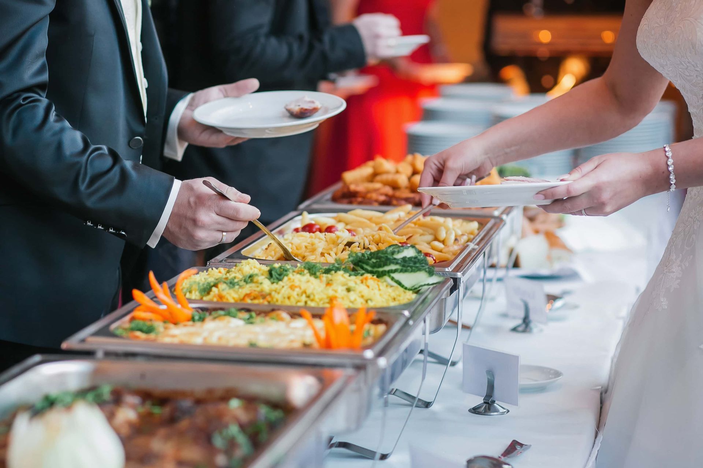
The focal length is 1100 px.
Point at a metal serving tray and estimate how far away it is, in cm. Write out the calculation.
Location: (365, 359)
Edges: (64, 342), (418, 351)
Size in pixels = sqrt((418 - 64)**2 + (351 - 342)**2) = 354 px
Real size ~ 43.7 cm
Depth = focal length * real size / size in pixels = 1100 * 43.7 / 354 = 135.8 cm
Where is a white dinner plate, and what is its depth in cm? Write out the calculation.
Location: (492, 194)
Edges: (417, 190), (569, 183)
Size in pixels = sqrt((569 - 417)**2 + (190 - 183)**2) = 152 px
Real size ~ 21.6 cm
Depth = focal length * real size / size in pixels = 1100 * 21.6 / 152 = 156.3 cm
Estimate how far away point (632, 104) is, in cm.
192.8
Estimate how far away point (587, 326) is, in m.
2.15
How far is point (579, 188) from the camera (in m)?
1.53
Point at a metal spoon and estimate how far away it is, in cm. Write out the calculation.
Location: (258, 225)
Edges: (203, 180), (301, 261)
Size in pixels = sqrt((301 - 203)**2 + (261 - 180)**2) = 127 px
Real size ~ 20.8 cm
Depth = focal length * real size / size in pixels = 1100 * 20.8 / 127 = 180.2 cm
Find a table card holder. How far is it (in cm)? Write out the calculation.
Location: (488, 374)
Edges: (479, 346), (502, 414)
Size in pixels = sqrt((502 - 479)**2 + (414 - 346)**2) = 72 px
Real size ~ 10.9 cm
Depth = focal length * real size / size in pixels = 1100 * 10.9 / 72 = 166.5 cm
